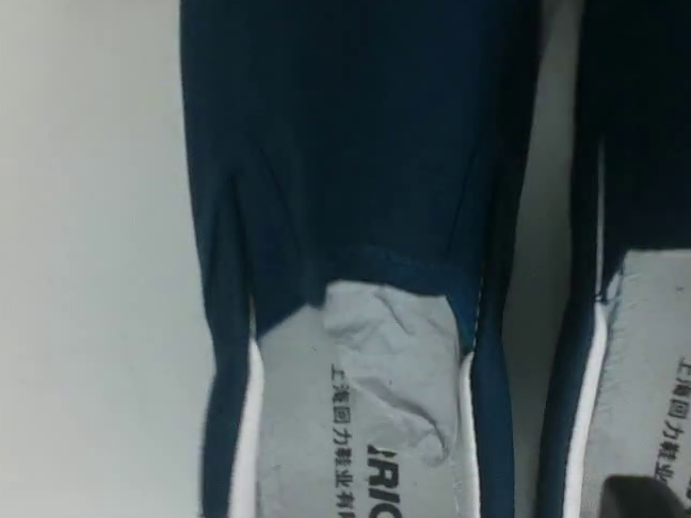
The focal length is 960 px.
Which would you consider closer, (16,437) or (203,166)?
(203,166)

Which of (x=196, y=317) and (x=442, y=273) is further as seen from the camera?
(x=196, y=317)

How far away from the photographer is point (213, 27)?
22.7cm

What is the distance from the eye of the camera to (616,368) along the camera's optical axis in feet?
0.805

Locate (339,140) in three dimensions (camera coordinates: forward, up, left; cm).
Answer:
(19.2, 2.3, 0.1)

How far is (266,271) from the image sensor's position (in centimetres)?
21.1

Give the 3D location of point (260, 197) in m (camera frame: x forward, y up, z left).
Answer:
(0.213, 0.013, 0.018)

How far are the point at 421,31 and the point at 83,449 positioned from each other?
166 millimetres

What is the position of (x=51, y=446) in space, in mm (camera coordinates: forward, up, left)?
(289, -56, 87)

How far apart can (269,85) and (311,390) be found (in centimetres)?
8.5

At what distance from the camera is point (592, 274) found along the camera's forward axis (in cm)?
20.0

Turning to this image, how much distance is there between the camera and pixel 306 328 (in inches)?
9.87

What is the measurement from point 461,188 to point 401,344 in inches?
2.41

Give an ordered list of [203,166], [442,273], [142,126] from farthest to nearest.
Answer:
[142,126], [203,166], [442,273]

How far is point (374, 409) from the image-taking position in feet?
0.804

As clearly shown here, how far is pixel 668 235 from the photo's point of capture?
184 mm

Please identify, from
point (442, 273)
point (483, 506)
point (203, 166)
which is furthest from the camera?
point (203, 166)

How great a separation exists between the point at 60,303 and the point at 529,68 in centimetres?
15.1

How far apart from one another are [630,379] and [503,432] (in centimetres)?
5.5

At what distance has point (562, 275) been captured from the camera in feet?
0.856

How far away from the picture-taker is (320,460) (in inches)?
9.97

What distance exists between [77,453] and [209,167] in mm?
109
